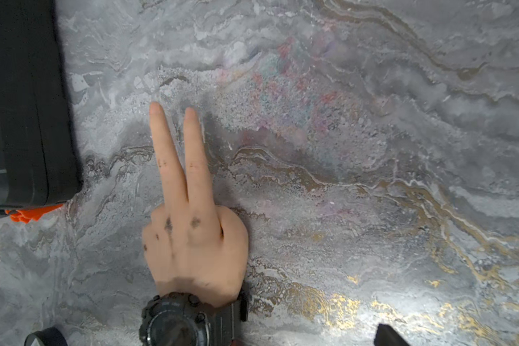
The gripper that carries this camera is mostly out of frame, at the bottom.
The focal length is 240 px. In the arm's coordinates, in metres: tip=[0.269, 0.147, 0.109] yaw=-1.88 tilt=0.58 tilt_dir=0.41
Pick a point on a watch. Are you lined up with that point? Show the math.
Watch: at (177, 308)
Spot straight below the gripper: (338, 267)
Gap right in the picture ~ -0.109 m
Gap up in the picture ~ -0.028 m
Picture right, in the arm's axes = (cos(yaw), sin(yaw)) = (cos(-1.88), sin(-1.88)) = (-0.304, -0.953)
Picture up, in the arm's axes = (-sin(yaw), cos(yaw)) = (0.953, -0.304)
Move = gap right * picture right + gap up * picture up = -0.109 * (-0.304, -0.953) + (-0.028) * (0.953, -0.304) = (0.006, 0.112) m
New position = tip + move = (0.269, 0.147) + (0.006, 0.112) = (0.275, 0.259) m
Distance to move = sqrt(0.006**2 + 0.112**2) = 0.112 m
Lined up (within 0.02 m)? 0.112 >= 0.02, so no
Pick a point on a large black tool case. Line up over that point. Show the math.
Large black tool case: at (11, 157)
Spot straight below the gripper: (338, 267)
Gap right in the picture ~ -0.330 m
Gap up in the picture ~ 0.086 m
Picture right, in the arm's axes = (cos(yaw), sin(yaw)) = (cos(-1.88), sin(-1.88)) = (-0.304, -0.953)
Picture up, in the arm's axes = (-sin(yaw), cos(yaw)) = (0.953, -0.304)
Move = gap right * picture right + gap up * picture up = -0.330 * (-0.304, -0.953) + 0.086 * (0.953, -0.304) = (0.182, 0.288) m
New position = tip + move = (0.269, 0.147) + (0.182, 0.288) = (0.451, 0.435) m
Distance to move = sqrt(0.182**2 + 0.288**2) = 0.341 m
Lined up already (within 0.02 m)? 0.341 >= 0.02, so no
